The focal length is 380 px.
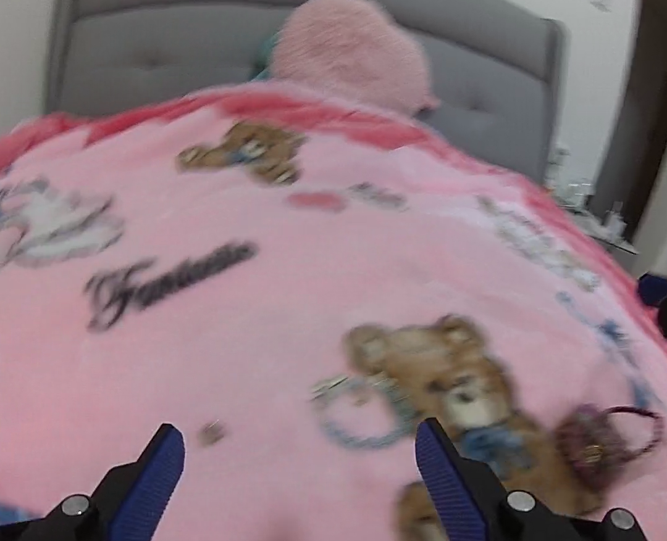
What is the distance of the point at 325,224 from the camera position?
43.2cm

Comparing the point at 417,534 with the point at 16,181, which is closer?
the point at 417,534

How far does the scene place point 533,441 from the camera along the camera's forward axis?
9.17 inches

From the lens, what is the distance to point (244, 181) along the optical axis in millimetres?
497

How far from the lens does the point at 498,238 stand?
0.516 metres

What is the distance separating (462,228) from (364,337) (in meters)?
0.296

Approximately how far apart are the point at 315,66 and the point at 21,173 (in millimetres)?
625

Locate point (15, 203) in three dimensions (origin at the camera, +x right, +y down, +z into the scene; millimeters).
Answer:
(-373, -101, 332)

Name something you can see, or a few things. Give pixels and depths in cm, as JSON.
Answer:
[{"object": "pink blanket", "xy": [244, 352], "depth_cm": 25.3}]

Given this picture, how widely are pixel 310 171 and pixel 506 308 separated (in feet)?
1.168

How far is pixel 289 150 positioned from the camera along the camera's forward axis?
61.9 cm

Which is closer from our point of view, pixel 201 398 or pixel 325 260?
pixel 201 398

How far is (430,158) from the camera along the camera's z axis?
0.724 metres

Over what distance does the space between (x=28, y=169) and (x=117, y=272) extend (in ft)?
1.150

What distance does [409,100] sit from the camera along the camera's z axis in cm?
88.4

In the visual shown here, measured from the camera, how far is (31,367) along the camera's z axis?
0.184 metres

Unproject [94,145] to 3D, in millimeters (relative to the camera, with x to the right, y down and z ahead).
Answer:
(-386, -226, 520)

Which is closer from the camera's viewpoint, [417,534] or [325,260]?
[417,534]
